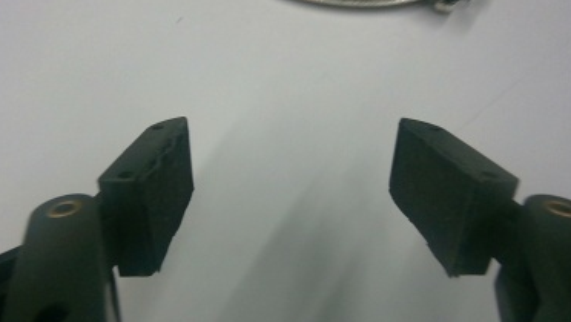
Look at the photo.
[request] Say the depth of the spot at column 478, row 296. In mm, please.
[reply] approx. 114 millimeters
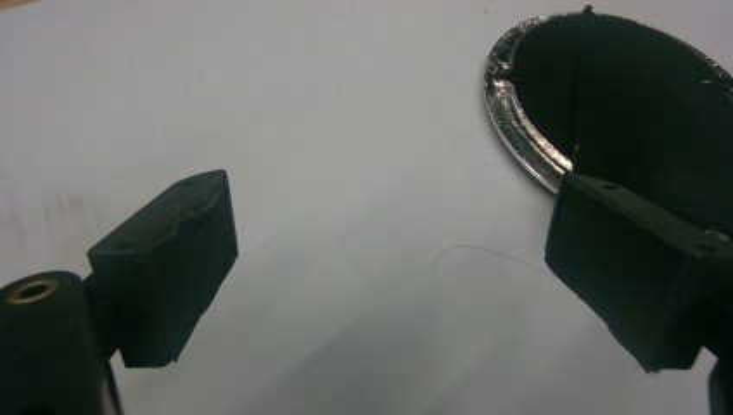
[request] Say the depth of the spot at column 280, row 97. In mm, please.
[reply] approx. 203 millimeters
